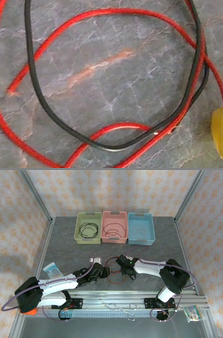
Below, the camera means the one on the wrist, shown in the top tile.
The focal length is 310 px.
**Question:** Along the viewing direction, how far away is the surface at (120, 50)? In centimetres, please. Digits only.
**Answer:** 20.0

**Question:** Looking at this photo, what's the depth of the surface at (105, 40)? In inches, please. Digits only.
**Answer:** 7.7

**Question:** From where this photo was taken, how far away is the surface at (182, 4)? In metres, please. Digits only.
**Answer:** 0.241

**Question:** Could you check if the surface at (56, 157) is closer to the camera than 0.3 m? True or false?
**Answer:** True.

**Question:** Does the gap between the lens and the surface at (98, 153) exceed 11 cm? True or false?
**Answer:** True.

